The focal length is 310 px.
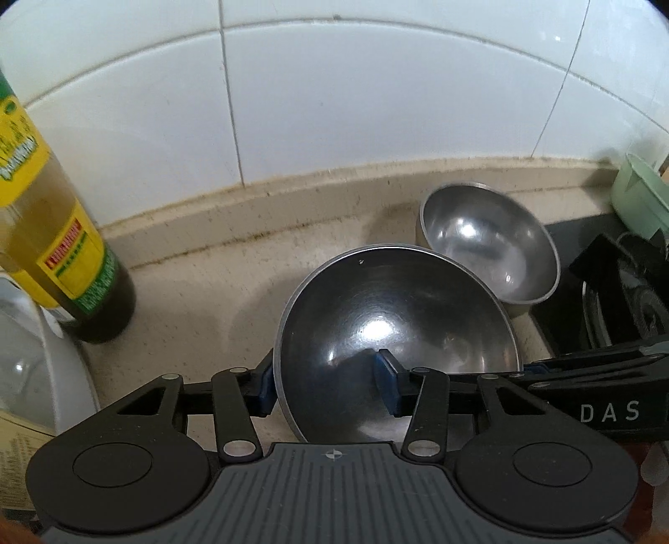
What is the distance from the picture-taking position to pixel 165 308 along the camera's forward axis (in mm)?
216

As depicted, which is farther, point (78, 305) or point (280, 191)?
point (280, 191)

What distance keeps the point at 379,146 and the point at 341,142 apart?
0.034 metres

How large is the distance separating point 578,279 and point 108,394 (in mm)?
428

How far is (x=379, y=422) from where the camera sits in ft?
0.462

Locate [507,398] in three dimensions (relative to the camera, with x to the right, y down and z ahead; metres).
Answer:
(0.052, 0.035, 0.078)

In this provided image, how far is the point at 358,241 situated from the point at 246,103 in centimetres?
14.3

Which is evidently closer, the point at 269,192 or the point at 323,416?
the point at 323,416

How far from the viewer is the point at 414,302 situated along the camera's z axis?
16.3 centimetres

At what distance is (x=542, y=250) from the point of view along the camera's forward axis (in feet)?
0.668

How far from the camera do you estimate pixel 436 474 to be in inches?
1.96

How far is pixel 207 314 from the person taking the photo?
21.7 centimetres

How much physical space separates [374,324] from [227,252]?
0.146 metres

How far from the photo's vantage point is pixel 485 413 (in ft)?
0.236

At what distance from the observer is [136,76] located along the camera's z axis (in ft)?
0.428

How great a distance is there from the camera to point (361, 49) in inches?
6.56

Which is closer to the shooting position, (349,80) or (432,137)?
(349,80)

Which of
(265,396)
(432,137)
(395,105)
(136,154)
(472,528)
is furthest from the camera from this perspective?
(432,137)

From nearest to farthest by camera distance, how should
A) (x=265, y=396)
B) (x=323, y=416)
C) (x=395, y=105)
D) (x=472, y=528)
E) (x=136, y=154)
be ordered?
1. (x=472, y=528)
2. (x=265, y=396)
3. (x=323, y=416)
4. (x=136, y=154)
5. (x=395, y=105)

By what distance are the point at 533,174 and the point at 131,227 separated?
0.423 meters

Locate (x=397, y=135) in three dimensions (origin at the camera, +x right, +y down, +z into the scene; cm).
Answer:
(5.4, -12.1, 23.7)

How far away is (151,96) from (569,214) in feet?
1.502

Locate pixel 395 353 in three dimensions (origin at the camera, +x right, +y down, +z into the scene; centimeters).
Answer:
(3.3, 3.8, 16.0)
